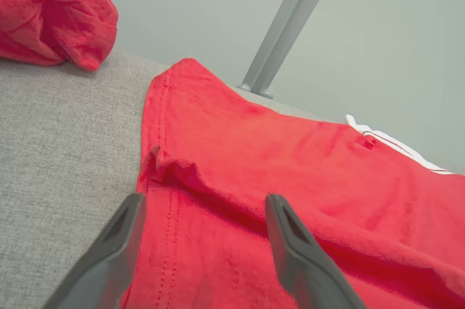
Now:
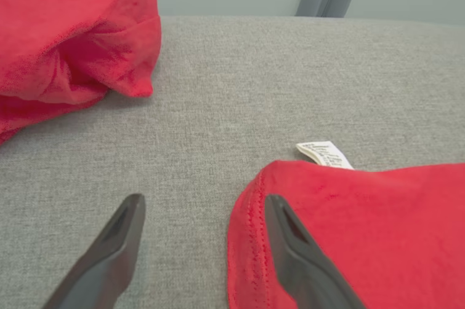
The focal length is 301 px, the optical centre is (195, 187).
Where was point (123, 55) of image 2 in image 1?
[84, 32]
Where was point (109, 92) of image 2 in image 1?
[65, 61]
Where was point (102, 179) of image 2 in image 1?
[41, 103]
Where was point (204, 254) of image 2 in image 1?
[106, 161]
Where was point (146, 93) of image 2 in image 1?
[93, 68]
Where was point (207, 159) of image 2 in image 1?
[126, 116]
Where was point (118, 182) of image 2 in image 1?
[53, 108]
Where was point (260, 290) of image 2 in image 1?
[141, 182]
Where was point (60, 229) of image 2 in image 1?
out of view
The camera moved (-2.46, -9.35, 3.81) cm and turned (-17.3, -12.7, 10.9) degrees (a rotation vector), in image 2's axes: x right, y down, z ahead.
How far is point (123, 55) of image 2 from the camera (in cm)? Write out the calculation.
In image 1: (84, 32)
Lens distortion: small
With the camera's turn undone = (84, 32) rotated by (17.3, 12.7, -10.9) degrees = (100, -66)
Disparity in y = -66 - 55 = -121 px
Pixels from centre = -66 - 187 = -253 px
Depth = (focal length · move down - pixels from centre · move ahead) / disparity = (301 · (-9.35) - (-253) · 3.81) / (-121) = (-2814.35 - (-963.93)) / (-121) = -1850.42 / (-121) = 15.3 cm
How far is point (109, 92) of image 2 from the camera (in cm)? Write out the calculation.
In image 1: (65, 61)
Lens distortion: small
With the camera's turn undone = (65, 61) rotated by (17.3, 12.7, -10.9) degrees = (91, -22)
Disparity in y = -22 - 92 = -114 px
Pixels from centre = -22 - 187 = -209 px
Depth = (focal length · move down - pixels from centre · move ahead) / disparity = (301 · (-9.35) - (-209) · 3.81) / (-114) = (-2814.35 - (-796.29)) / (-114) = -2018.06 / (-114) = 17.7 cm
